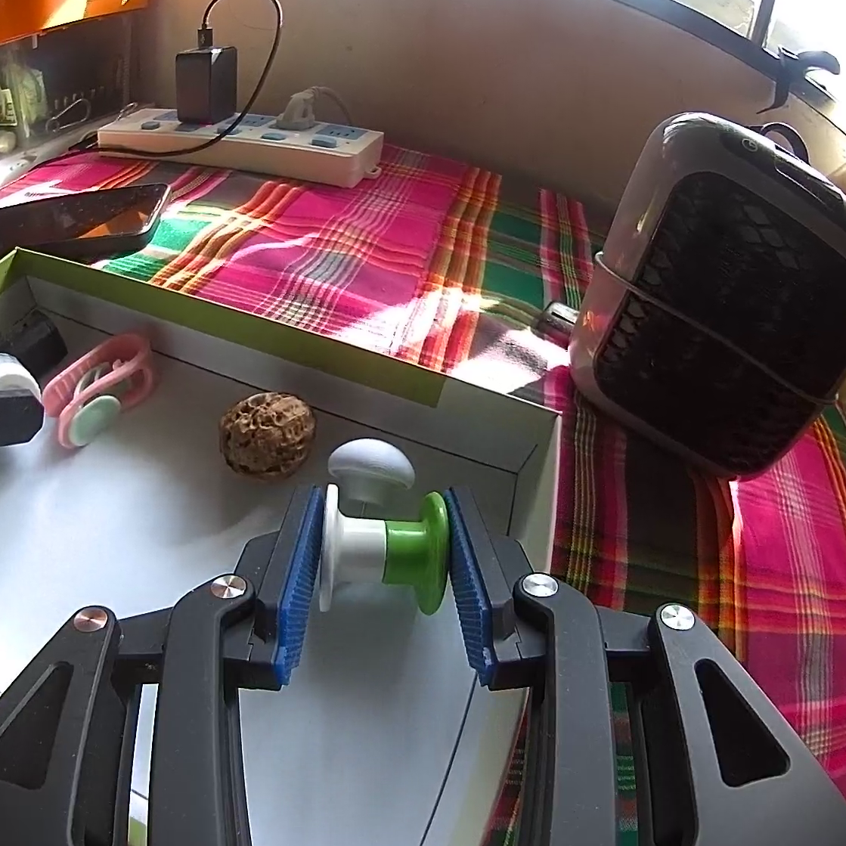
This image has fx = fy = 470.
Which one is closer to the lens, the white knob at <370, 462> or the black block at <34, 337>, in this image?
The closer one is the white knob.

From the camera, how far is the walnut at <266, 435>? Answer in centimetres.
12.6 cm from the camera.

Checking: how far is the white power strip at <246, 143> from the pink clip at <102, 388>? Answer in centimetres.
Around 24.0 cm, point to point.

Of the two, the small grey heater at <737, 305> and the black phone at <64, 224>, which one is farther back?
I think the black phone.

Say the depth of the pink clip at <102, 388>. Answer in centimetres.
I'd say 14.1 cm.

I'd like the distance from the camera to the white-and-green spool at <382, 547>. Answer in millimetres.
I'd say 106 mm.

